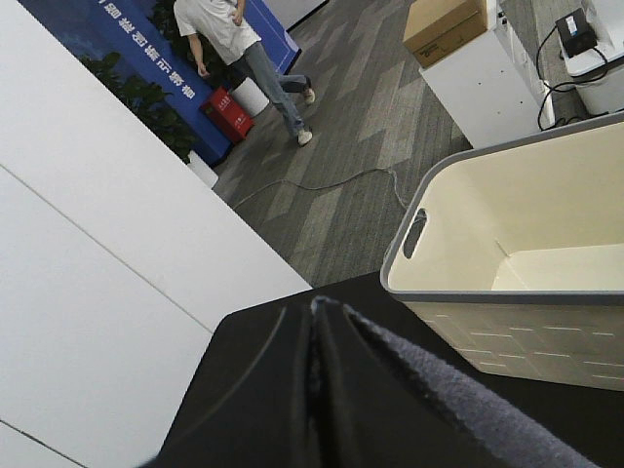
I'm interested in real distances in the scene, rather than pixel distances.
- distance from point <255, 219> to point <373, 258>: 151 centimeters.
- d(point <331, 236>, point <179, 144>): 266 centimeters.
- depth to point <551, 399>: 59 centimeters.
